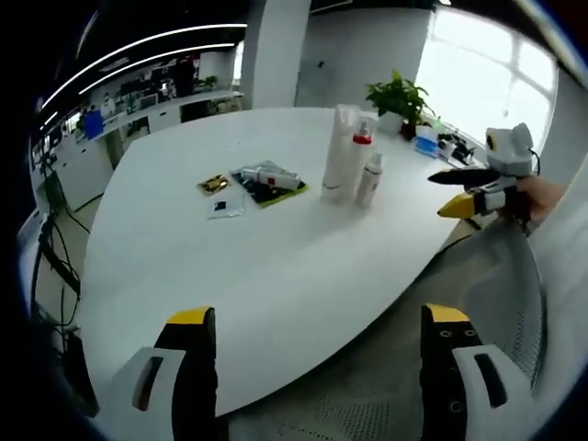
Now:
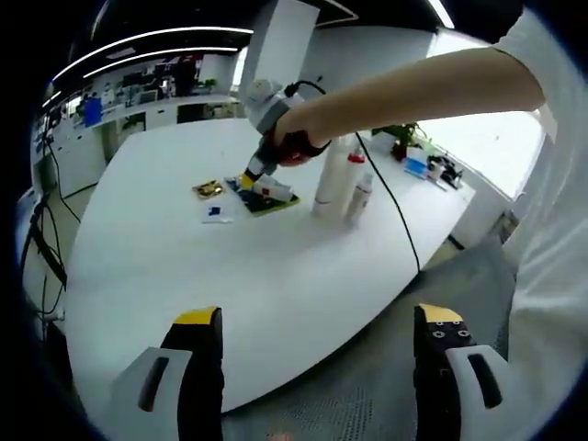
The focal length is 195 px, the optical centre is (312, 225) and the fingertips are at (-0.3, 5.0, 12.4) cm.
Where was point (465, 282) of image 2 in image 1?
[482, 270]
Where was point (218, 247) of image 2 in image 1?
[226, 242]
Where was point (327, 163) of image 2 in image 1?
[332, 147]
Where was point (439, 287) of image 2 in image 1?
[456, 273]
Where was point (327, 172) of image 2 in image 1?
[333, 156]
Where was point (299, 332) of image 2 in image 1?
[309, 326]
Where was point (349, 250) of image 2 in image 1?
[361, 235]
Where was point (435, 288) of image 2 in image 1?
[452, 274]
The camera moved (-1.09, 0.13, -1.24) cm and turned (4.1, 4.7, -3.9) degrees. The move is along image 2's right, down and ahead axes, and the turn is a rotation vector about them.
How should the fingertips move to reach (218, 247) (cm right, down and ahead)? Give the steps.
Same point in image 1: (226, 242)
Lens distortion: too large to triangulate
Depth by eye ≈ 27.1 cm
Right of the camera ≈ -14.5 cm
Down from the camera ≈ 3.3 cm
From the fingertips = (right, down, depth) - fingertips = (-14.5, 3.3, 27.1) - (-0.3, 5.0, 12.4) = (-14.2, -1.7, 14.7) cm
Between the fingers? no
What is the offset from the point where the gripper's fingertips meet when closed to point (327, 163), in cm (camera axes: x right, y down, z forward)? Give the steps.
Same point in image 1: (332, 147)
Lens distortion: small
Without the rotation = (332, 147) rotated by (-4.1, -4.7, 3.9) degrees = (320, 164)
Disparity in x = 320 - 327 = -7 px, too small to triangulate
Depth by eye ≈ 32.5 cm
Right of the camera ≈ 2.5 cm
Down from the camera ≈ -10.7 cm
From the fingertips = (right, down, depth) - fingertips = (2.5, -10.7, 32.5) - (-0.3, 5.0, 12.4) = (2.8, -15.7, 20.1) cm
Between the fingers? no
